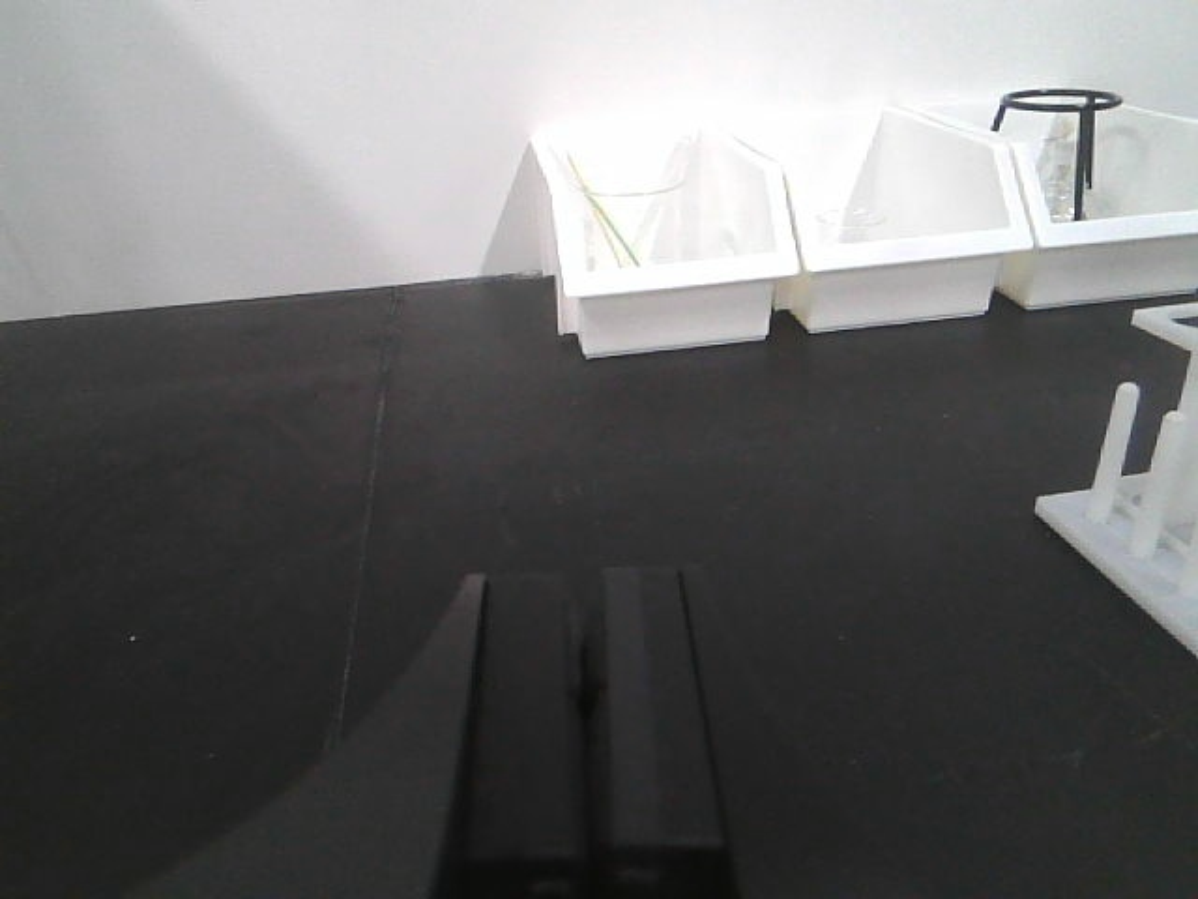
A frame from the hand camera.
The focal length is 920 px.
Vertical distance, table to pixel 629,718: 19.3 cm
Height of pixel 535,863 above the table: 19.4 cm
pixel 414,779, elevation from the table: 19.8 cm
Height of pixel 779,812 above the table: 19.5 cm
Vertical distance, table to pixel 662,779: 19.4 cm
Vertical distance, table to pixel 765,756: 19.3 cm
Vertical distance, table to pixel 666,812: 19.5 cm
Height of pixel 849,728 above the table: 0.0 cm
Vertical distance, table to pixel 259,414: 0.0 cm
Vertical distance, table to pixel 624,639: 19.2 cm
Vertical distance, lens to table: 25.8 cm
